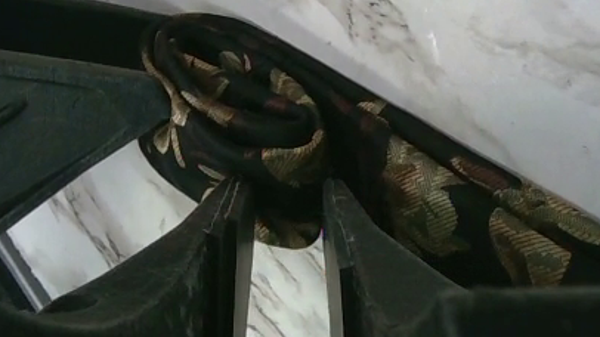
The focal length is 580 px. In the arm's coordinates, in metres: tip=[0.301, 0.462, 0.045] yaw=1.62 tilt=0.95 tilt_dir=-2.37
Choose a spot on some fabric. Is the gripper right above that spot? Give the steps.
Fabric: at (265, 116)
Where the gripper would land: (284, 192)
Error right in the picture ≈ -0.007 m
Error up in the picture ≈ 0.019 m
Picture right, in the arm's axes = (cos(yaw), sin(yaw)) = (cos(1.62), sin(1.62)) = (-0.049, 0.999)
Picture up, in the arm's axes = (-sin(yaw), cos(yaw)) = (-0.999, -0.049)
Move = error right × picture right + error up × picture up = -0.007 × (-0.049, 0.999) + 0.019 × (-0.999, -0.049) = (-0.019, -0.008) m
Goal = tip + move = (0.301, 0.462) + (-0.019, -0.008) = (0.282, 0.454) m
Length of the move = √((-0.019)² + (-0.008)²) = 0.021 m
Lined up (within 0.02 m)? 0.021 ≥ 0.02, so no
